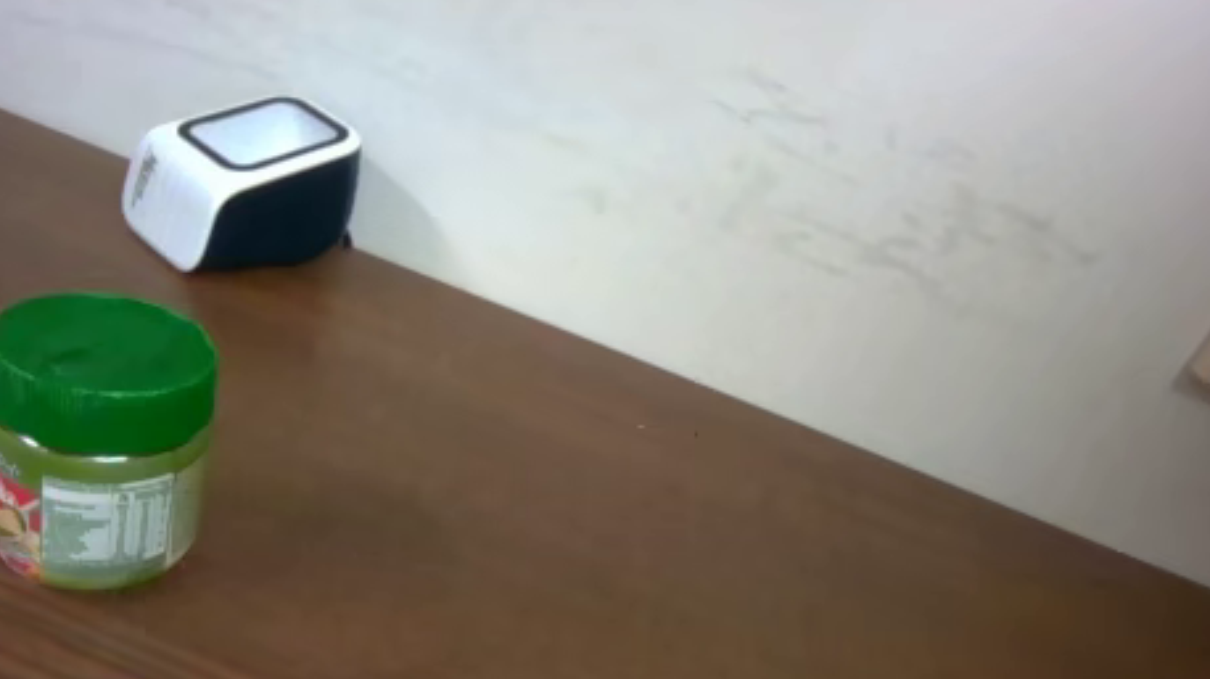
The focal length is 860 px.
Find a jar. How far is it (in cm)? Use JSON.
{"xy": [101, 360], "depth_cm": 26.7}
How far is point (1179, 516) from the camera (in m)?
0.637
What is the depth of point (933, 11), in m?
0.517
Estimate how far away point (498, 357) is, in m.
0.557
